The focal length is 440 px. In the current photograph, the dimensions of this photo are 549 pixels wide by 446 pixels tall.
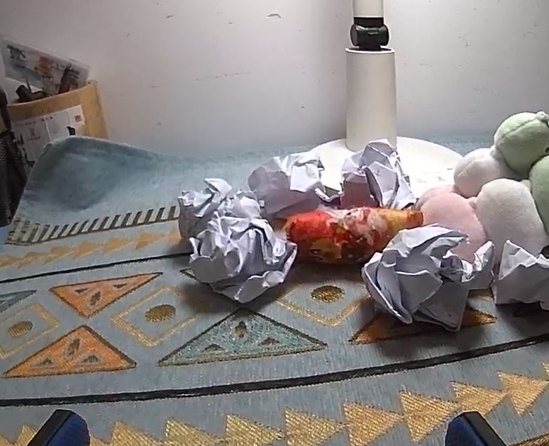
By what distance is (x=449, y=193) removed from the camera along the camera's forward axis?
0.247m

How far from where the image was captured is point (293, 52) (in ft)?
1.405

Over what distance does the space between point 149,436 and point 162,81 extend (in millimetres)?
361

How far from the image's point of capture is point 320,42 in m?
0.425

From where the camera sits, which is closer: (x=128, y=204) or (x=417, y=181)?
(x=417, y=181)

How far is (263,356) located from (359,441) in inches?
2.69

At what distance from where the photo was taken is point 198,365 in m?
0.207

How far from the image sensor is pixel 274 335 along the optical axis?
0.222 metres

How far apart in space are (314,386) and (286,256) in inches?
3.33

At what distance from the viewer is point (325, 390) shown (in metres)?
0.186

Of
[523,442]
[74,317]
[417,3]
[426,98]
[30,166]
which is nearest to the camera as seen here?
[523,442]

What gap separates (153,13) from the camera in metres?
0.398

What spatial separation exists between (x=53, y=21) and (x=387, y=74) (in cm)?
34.1

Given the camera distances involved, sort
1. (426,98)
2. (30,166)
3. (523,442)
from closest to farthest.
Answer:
1. (523,442)
2. (30,166)
3. (426,98)

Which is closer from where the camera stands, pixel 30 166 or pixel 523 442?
pixel 523 442

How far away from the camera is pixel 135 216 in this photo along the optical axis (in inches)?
14.53

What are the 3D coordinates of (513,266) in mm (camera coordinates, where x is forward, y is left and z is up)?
(205, -127, -19)

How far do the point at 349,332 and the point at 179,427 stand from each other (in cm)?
9.9

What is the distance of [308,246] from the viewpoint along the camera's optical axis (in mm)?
254

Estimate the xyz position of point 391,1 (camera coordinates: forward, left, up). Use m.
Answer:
(0.407, -0.121, 0.237)

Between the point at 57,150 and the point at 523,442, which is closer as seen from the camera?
the point at 523,442

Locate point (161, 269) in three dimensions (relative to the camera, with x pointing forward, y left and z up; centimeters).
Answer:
(28.9, 7.7, -3.1)

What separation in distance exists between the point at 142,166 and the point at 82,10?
7.29 inches
